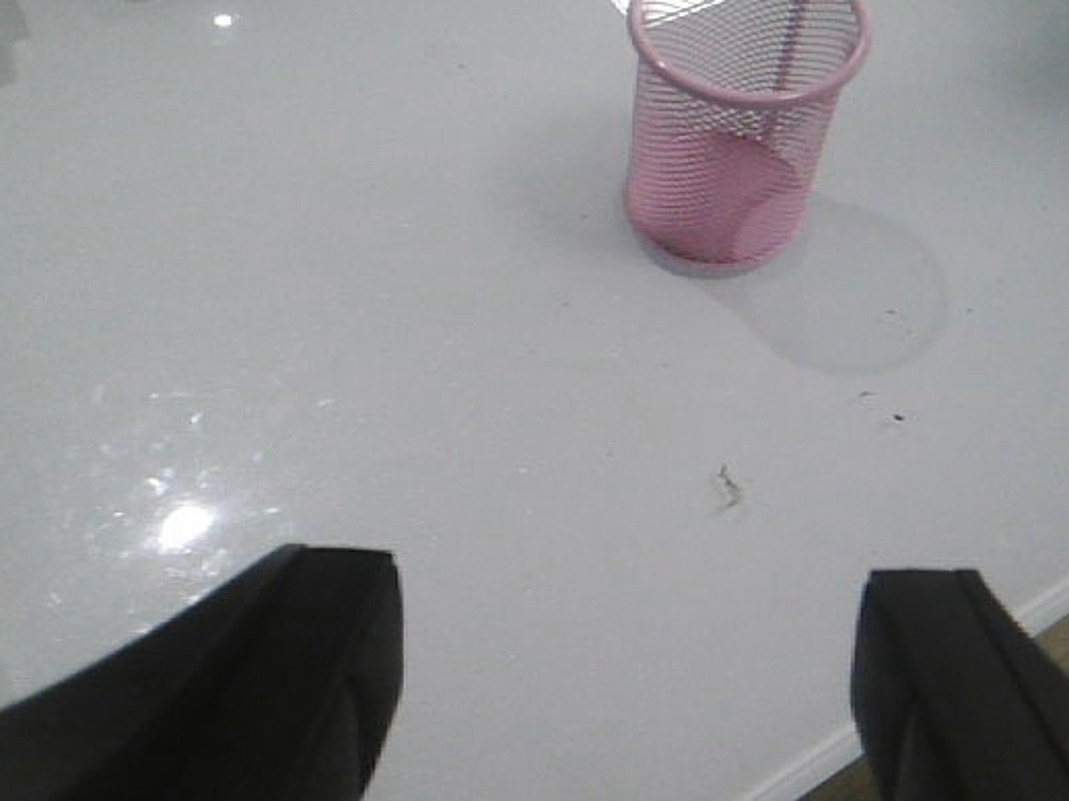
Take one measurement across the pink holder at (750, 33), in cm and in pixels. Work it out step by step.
True span ≈ 7.4 cm
Edge pixels: (636, 106), (834, 109)
Span in pixels = √((834 - 636)² + (109 - 106)²) = 198 px
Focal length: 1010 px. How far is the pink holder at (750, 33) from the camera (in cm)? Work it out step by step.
Distance = focal length · true span / span in pixels = 1010 · 7.4 / 198 = 37.7 cm
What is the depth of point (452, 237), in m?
0.437
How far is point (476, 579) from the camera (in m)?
0.356
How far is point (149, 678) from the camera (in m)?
0.082
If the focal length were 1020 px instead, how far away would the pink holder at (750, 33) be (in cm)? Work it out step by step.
Distance = focal length · true span / span in pixels = 1020 · 7.4 / 198 = 38.1 cm
